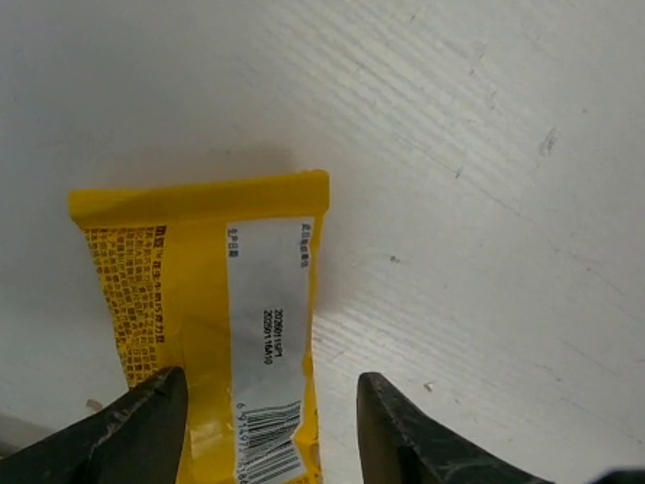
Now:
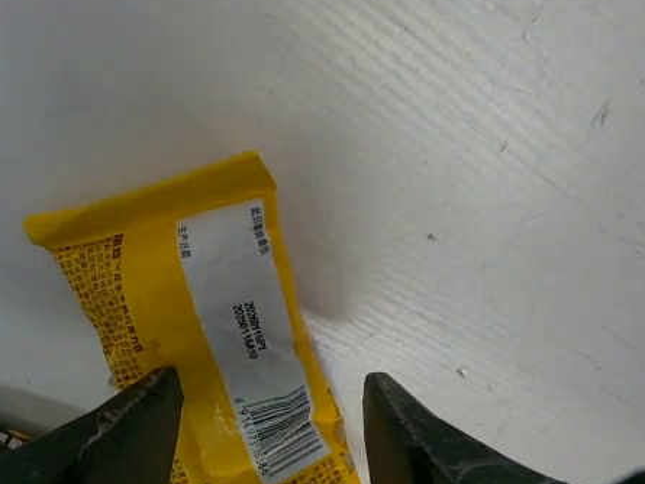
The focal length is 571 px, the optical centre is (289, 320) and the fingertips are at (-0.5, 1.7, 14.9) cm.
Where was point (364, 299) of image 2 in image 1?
[331, 318]
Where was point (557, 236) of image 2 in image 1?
[513, 256]
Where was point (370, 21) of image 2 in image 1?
[327, 59]
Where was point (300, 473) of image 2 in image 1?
out of view
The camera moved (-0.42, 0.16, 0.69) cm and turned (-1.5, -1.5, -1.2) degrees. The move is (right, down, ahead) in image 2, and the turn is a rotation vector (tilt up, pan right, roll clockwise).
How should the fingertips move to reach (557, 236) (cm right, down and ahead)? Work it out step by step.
Match in image 1: (513, 256)
Lens distortion: small
Corrected for the turn = (513, 256) rotated by (1.5, 1.5, 1.2) degrees = (533, 245)
Disparity in x = 533 - 557 = -24 px
Pixels from centre = 533 - 289 = 244 px
Depth = (focal length · move right - pixels from centre · move ahead) / disparity = (571 · (-0.42) - 244 · 0.69) / (-24) = (-239.82 - 168.36) / (-24) = -408.18 / (-24) = 17.0 cm
Right of the camera = (x - centre x) · depth / focal length = (557 - 289) · 17.0 / 571 = 8.0 cm
Down from the camera = (y - centre y) · depth / focal length = (236 - 320) · 17.0 / 571 = -2.5 cm
Offset = (right, down, depth) - fingertips = (8.0, -2.5, 17.0) - (-0.5, 1.7, 14.9) = (8.5, -4.2, 2.1) cm
Would closing now pinch that exact spot? no
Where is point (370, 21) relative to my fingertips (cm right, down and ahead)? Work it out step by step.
Match in image 1: (327, 59)
Lens distortion: small
Corrected for the turn = (327, 59) rotated by (1.5, 1.5, 1.2) degrees = (348, 41)
Disparity in x = 348 - 370 = -22 px
Pixels from centre = 348 - 289 = 59 px
Depth = (focal length · move right - pixels from centre · move ahead) / disparity = (571 · (-0.42) - 59 · 0.69) / (-22) = (-239.82 - 40.71) / (-22) = -280.53 / (-22) = 12.8 cm
Right of the camera = (x - centre x) · depth / focal length = (370 - 289) · 12.8 / 571 = 1.8 cm
Down from the camera = (y - centre y) · depth / focal length = (21 - 320) · 12.8 / 571 = -6.7 cm
Offset = (right, down, depth) - fingertips = (1.8, -6.7, 12.8) - (-0.5, 1.7, 14.9) = (2.3, -8.4, -2.1) cm
Would closing now pinch that exact spot? no
